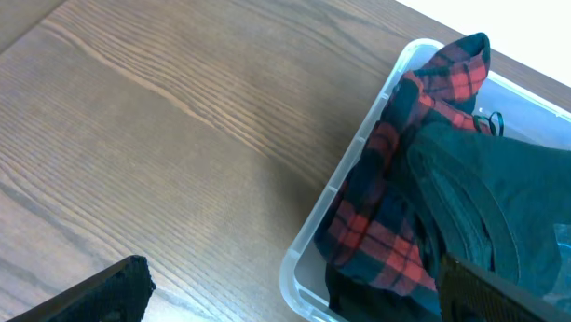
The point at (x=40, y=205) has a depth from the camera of 33.5 cm.
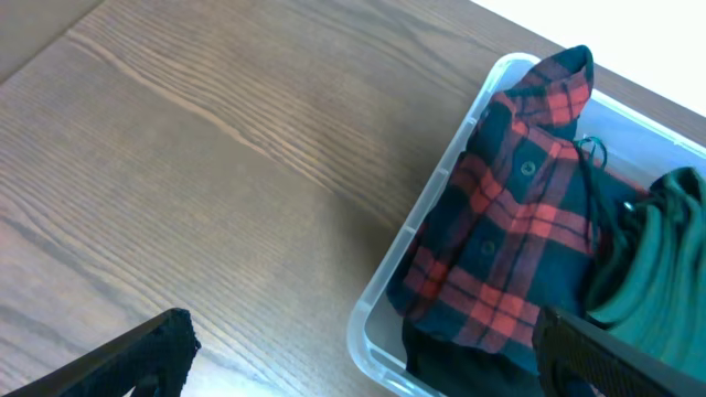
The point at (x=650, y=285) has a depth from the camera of 22.8 cm.
